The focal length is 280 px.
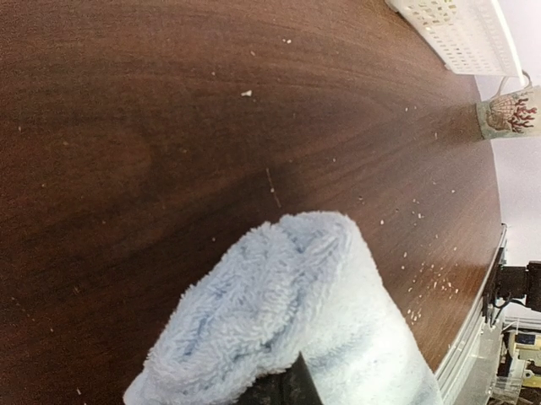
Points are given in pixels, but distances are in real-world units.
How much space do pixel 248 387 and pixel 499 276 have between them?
553 mm

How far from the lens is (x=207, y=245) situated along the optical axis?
10.5 centimetres

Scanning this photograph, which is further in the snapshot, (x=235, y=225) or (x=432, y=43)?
(x=432, y=43)

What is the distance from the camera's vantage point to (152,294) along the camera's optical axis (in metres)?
0.09

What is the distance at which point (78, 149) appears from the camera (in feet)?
0.25

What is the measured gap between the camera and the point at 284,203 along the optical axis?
12.9cm

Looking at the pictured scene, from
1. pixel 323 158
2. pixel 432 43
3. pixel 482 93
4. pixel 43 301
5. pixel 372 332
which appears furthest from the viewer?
pixel 482 93

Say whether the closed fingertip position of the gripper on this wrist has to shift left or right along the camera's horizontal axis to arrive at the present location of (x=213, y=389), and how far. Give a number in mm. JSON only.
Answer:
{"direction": "left", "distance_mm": 17}

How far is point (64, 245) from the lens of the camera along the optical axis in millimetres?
73

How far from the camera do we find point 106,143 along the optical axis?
8.3 centimetres

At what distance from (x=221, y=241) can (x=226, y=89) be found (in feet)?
0.21

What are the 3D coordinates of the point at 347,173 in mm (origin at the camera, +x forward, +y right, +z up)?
(158, 40, 21)

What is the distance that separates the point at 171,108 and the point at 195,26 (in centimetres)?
4.3

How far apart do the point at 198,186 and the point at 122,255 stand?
0.04 meters

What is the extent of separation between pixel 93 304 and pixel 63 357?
0.91 inches

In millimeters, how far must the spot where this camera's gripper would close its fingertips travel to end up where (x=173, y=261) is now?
52

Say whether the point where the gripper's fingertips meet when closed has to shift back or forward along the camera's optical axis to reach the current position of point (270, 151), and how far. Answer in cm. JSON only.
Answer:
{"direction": "forward", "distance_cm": 3.2}

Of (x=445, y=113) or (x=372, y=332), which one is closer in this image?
(x=372, y=332)

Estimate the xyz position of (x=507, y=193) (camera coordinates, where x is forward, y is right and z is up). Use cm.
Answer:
(52.0, 54.2, 4.1)

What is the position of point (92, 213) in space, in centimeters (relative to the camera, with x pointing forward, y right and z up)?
(8.0, -6.1, -0.1)

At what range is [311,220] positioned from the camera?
91 mm

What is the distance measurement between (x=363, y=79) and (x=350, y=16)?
58mm

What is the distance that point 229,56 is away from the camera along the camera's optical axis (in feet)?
0.37

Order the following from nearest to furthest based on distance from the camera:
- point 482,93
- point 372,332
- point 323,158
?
point 372,332
point 323,158
point 482,93

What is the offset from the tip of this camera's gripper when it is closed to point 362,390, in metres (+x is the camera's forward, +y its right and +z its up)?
(0.007, 0.035, -0.023)

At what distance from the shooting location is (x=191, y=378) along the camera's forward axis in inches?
2.44

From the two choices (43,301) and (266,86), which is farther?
(266,86)
